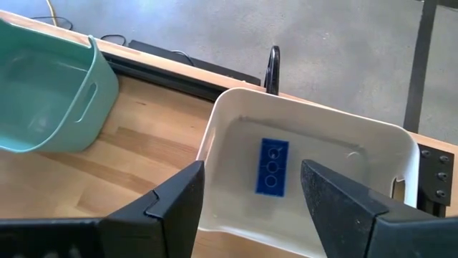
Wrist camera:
Prompt: side-to-side offset of the blue block near x=274, y=147 from fingertips
[cm] Leave out the unit. Positive means left.
Response: -3.9

Prompt: In the direction the gripper is pointing, how far off is the white bin near x=361, y=146? [cm] Leave out the unit.
Response: 15.9

Prompt: How far does the blue block near x=274, y=147 lie from the point of view of this shot? [cm] Leave out the unit.
Response: 28.2

Prompt: Figure out whether the white bin near x=361, y=146 lies left or right of the hand.
Response: right

